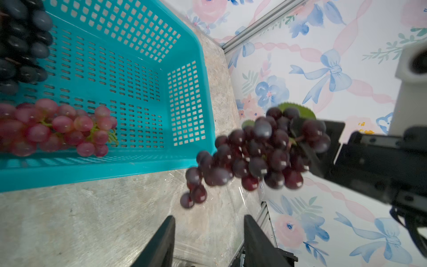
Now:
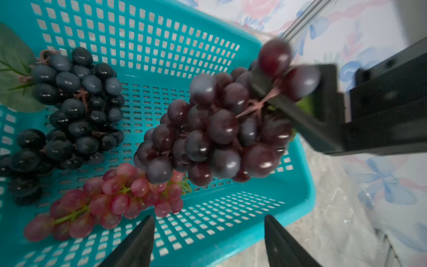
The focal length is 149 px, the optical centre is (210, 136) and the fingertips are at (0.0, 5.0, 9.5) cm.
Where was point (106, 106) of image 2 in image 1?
[29, 37]
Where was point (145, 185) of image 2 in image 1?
[69, 123]
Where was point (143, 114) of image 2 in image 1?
[73, 63]
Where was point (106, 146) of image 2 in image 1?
[26, 76]
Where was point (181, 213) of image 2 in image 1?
[105, 156]
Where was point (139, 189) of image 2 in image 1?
[62, 125]
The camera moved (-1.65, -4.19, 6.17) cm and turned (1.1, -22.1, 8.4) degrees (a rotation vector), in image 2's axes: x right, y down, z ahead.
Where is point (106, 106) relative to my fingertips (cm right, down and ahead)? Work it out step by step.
Same point in image 1: (29, 37)
Lens distortion: small, but non-square pixels can throw off triangulation
Depth by eye ≈ 17.9 cm
Right of the camera ≈ -12.4 cm
Down from the camera ≈ -3.4 cm
From the fingertips = (right, down, depth) - fingertips = (-12.4, -3.4, 17.9) - (0.0, 5.0, 9.5) = (-12.4, -8.4, 8.4) cm
Between the fingers? no
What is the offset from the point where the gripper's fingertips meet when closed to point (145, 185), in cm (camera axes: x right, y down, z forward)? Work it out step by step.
Same point in image 1: (69, 123)
Lens distortion: small, but non-square pixels can throw off triangulation
Depth by eye ≈ 16.2 cm
Right of the camera ≈ -7.0 cm
Down from the camera ≈ 5.0 cm
From the fingertips = (right, down, depth) - fingertips = (-7.0, 5.0, 16.2) - (0.0, 5.0, 9.5) = (-7.0, 0.0, 6.7) cm
Between the fingers? no
